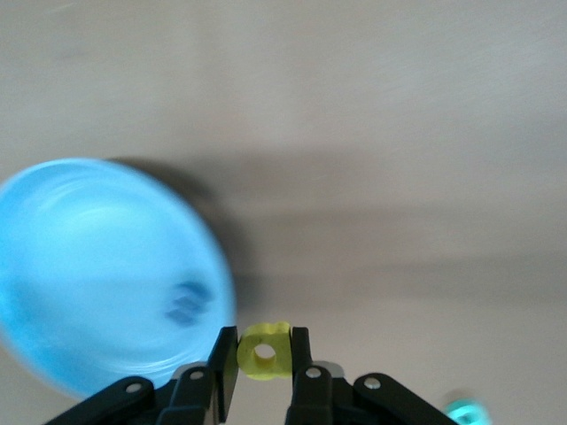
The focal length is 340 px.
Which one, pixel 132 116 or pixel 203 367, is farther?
pixel 132 116

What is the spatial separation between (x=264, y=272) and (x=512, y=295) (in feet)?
0.56

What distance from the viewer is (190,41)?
213mm

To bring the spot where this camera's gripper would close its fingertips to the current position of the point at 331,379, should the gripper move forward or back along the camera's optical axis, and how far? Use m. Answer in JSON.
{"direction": "back", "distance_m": 0.047}

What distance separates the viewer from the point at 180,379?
11.5 cm

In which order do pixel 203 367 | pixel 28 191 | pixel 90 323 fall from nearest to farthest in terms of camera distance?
pixel 203 367 < pixel 28 191 < pixel 90 323

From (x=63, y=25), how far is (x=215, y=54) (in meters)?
0.10

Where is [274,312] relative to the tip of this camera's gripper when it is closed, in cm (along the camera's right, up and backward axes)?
(0.1, -1.0, -9.4)

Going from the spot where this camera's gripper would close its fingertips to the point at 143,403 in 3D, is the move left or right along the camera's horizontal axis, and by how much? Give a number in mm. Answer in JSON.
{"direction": "left", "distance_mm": 34}

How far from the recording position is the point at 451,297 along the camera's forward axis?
0.23 m

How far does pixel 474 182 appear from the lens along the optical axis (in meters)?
0.21

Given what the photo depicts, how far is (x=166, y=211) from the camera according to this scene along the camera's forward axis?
0.786 ft

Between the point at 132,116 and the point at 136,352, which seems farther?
the point at 136,352

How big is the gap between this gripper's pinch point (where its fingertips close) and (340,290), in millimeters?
96

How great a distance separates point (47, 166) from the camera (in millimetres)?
228

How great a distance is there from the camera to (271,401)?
282 mm

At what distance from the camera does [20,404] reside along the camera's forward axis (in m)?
0.33

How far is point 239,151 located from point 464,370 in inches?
8.87

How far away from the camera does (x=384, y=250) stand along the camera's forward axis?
23.3 cm

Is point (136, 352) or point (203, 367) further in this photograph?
point (136, 352)

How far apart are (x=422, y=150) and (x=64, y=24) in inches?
9.60

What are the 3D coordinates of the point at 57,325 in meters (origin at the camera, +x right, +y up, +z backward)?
(-0.190, -0.091, -0.282)

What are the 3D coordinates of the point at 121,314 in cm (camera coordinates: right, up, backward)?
(-13.2, -7.9, -27.4)

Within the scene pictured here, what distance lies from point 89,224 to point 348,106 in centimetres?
20.4

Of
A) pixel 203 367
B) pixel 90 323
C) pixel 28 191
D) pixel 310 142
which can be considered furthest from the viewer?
pixel 90 323

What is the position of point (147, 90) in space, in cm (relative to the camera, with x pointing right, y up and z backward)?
(-9.2, 8.3, -22.6)

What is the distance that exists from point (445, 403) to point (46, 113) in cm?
36.2
